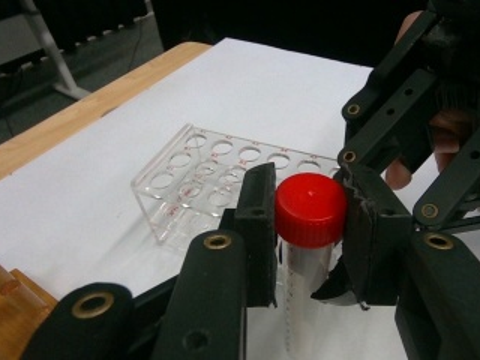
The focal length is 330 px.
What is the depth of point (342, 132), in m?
0.383
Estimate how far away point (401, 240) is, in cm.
7.0
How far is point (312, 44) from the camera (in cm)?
110.1
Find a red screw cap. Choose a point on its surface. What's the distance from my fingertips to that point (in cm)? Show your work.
Where the fingertips would meet: pixel (305, 202), depth ≈ 11.4 cm
Red screw cap: pixel (309, 194), depth ≈ 8.5 cm
Forward = object depth − fingertip depth = 8.5 − 11.4 = -2.9 cm
Right of the fingertips ≈ -0.1 cm
Down from the fingertips ≈ -0.4 cm
Straight-line distance = √(forward² + right² + down²) = √((-2.9)² + (-0.1)² + (-0.4)²) = 2.9 cm
